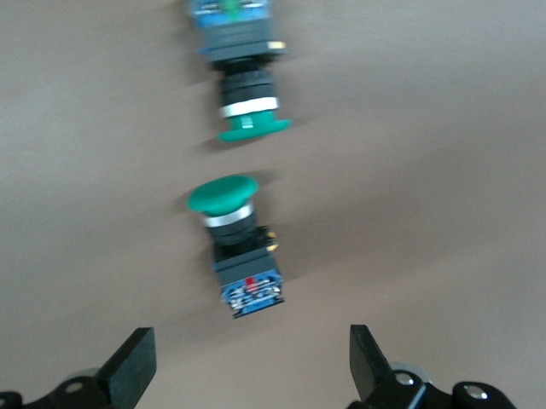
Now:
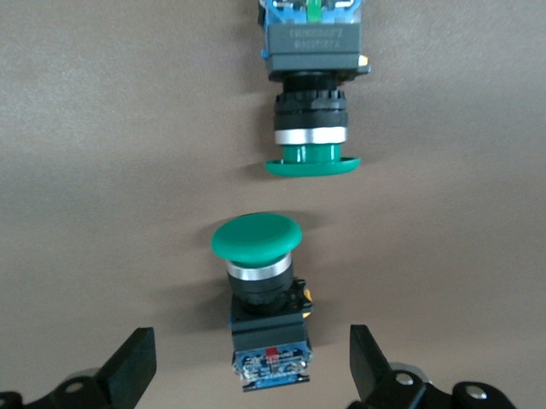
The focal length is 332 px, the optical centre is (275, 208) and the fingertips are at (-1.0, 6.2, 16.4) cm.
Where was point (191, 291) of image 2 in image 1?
[179, 251]
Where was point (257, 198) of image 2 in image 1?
[219, 166]
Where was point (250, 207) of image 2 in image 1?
[215, 173]
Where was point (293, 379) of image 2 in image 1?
[271, 302]
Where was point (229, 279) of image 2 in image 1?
[207, 230]
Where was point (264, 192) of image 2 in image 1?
[224, 159]
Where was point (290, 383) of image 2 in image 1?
[269, 305]
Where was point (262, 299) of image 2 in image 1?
[233, 239]
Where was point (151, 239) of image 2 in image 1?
[139, 214]
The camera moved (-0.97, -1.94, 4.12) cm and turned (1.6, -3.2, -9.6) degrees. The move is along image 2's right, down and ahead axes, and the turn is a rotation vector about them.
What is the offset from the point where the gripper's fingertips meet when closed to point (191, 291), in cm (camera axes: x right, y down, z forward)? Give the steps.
Match in image 1: (179, 251)
Lens distortion: small
With the camera's turn undone = (179, 251) rotated by (-1.6, 3.2, 9.6) degrees = (192, 245)
Parallax in y = 245 - 291 = -46 px
Pixels from centre = 245 - 208 = 37 px
Depth = (focal length * move down - pixels from centre * move ahead) / parallax = (332 * (-1.94) - 37 * 4.12) / (-46) = (-644.08 - 152.44) / (-46) = -796.52 / (-46) = 17.3 cm
Right of the camera = (x - centre x) * depth / focal length = (191 - 275) * 17.3 / 332 = -4.4 cm
Down from the camera = (y - centre y) * depth / focal length = (291 - 208) * 17.3 / 332 = 4.3 cm
Offset = (right, down, depth) - fingertips = (-4.4, 4.3, 17.3) - (-1.0, 6.2, 16.4) = (-3.4, -1.9, 0.9) cm
Between the fingers? no
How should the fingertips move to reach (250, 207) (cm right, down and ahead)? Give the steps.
Match in image 1: (215, 173)
Lens distortion: small
With the camera's turn undone = (215, 173) rotated by (-1.6, 3.2, 9.6) degrees = (240, 175)
Parallax in y = 175 - 207 = -32 px
Pixels from centre = 175 - 208 = -33 px
Depth = (focal length * move down - pixels from centre * move ahead) / parallax = (332 * (-1.94) - (-33) * 4.12) / (-32) = (-644.08 - (-135.96)) / (-32) = -508.12 / (-32) = 15.9 cm
Right of the camera = (x - centre x) * depth / focal length = (250 - 275) * 15.9 / 332 = -1.2 cm
Down from the camera = (y - centre y) * depth / focal length = (207 - 208) * 15.9 / 332 = 0.0 cm
Offset = (right, down, depth) - fingertips = (-1.2, 0.0, 15.9) - (-1.0, 6.2, 16.4) = (-0.2, -6.2, -0.5) cm
Between the fingers? no
